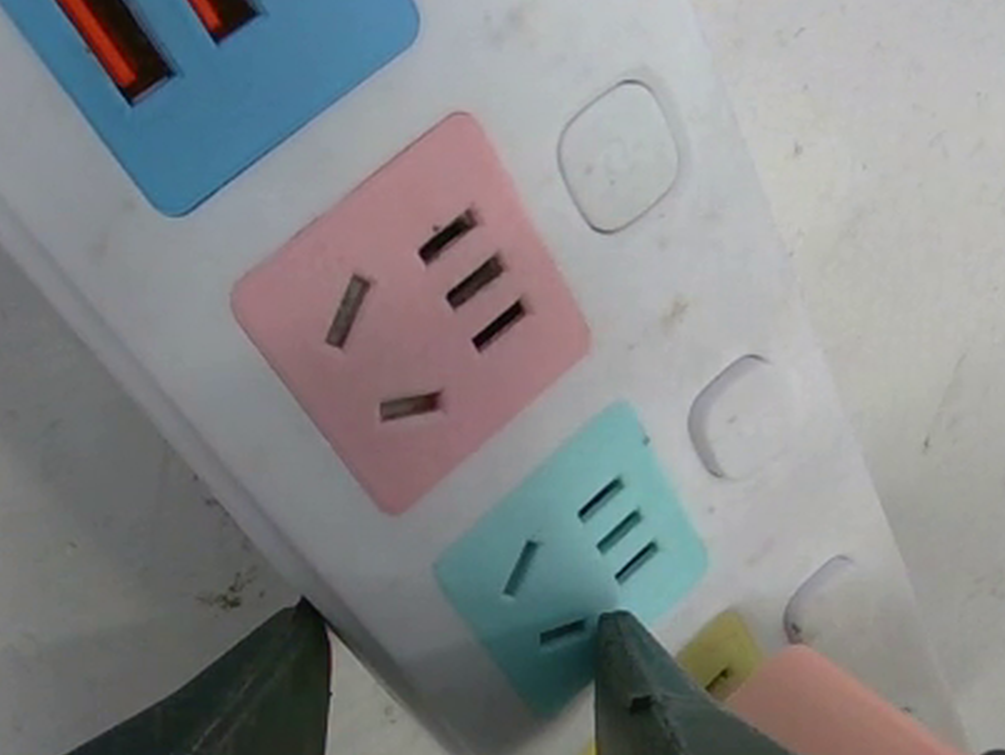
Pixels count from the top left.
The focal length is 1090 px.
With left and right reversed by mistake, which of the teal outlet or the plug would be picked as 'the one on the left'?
the plug

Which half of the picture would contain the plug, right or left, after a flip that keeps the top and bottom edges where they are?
left

